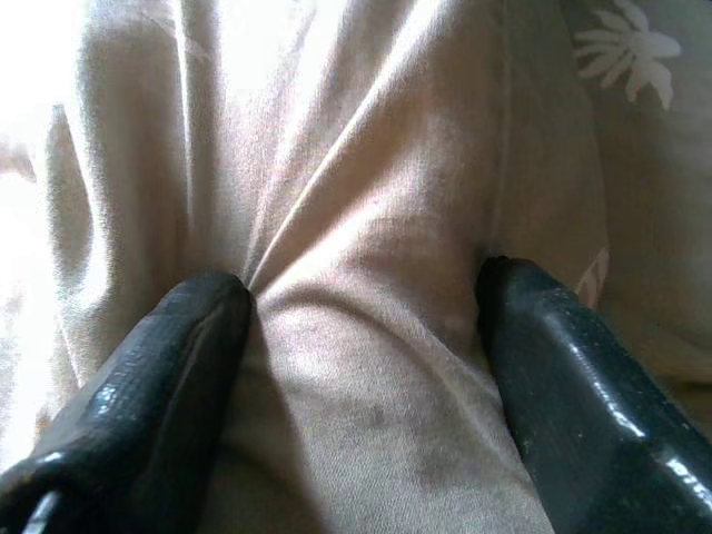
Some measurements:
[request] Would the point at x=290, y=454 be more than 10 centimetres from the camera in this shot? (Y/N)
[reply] N
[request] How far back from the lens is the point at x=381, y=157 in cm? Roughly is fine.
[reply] 9 centimetres
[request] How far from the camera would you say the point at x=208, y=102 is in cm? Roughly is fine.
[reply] 10 centimetres
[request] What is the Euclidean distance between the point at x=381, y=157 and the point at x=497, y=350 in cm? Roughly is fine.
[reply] 4 centimetres
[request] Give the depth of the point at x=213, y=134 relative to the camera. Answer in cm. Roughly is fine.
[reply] 10 centimetres
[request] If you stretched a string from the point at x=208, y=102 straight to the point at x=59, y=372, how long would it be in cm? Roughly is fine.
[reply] 7 centimetres
